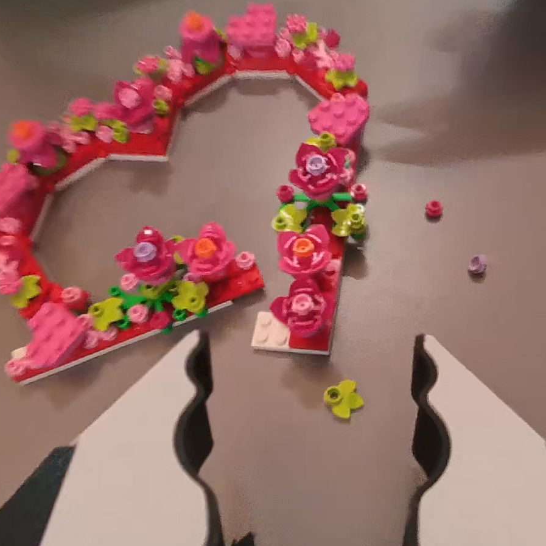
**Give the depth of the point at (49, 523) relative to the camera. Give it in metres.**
About 0.07 metres

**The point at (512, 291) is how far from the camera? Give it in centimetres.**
About 20 centimetres

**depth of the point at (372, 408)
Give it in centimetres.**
About 18 centimetres

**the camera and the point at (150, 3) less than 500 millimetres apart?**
Yes

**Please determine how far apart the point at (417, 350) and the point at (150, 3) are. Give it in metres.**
About 0.28 metres

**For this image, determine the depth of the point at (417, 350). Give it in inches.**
About 5 inches

